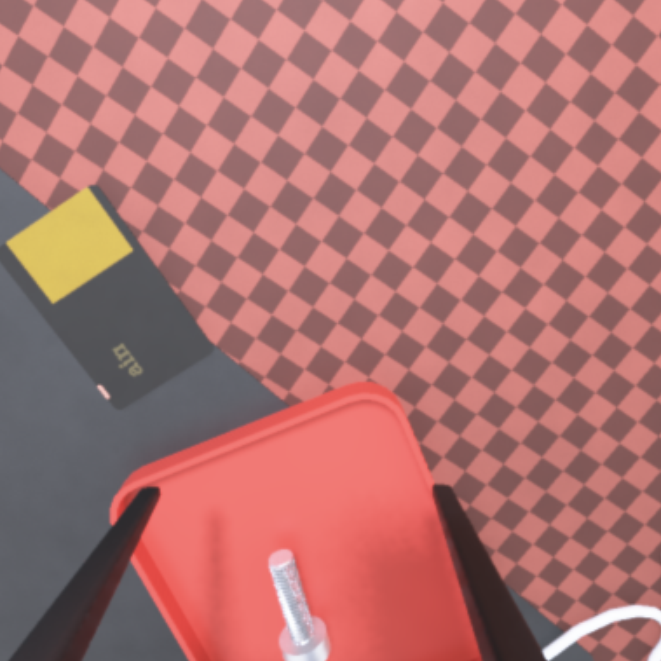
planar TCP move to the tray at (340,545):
0.016 metres to the right, then 0.079 metres down
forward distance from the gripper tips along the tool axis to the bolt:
0.064 metres
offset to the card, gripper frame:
0.086 metres to the left, then 0.041 metres up, then 0.083 metres forward
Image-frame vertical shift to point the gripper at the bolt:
Down
